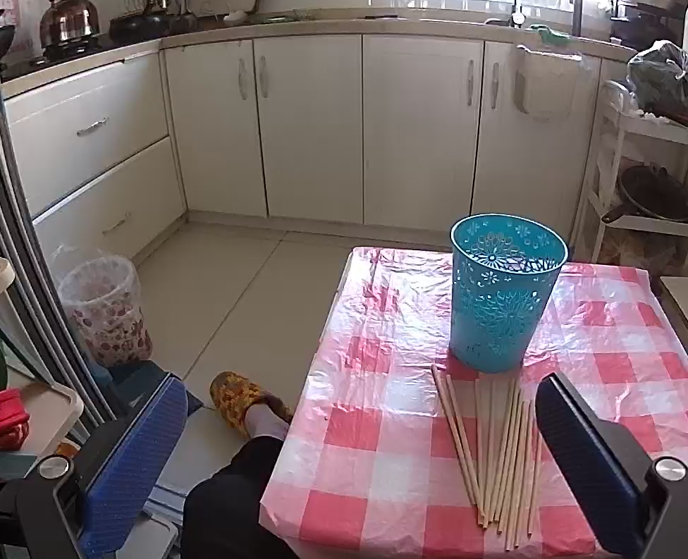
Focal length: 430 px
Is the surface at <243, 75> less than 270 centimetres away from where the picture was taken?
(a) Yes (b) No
(a) Yes
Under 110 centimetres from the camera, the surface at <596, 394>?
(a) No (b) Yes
(b) Yes
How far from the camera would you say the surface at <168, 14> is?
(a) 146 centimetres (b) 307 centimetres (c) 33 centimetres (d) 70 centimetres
(a) 146 centimetres
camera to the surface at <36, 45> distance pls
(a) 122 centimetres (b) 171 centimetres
(a) 122 centimetres
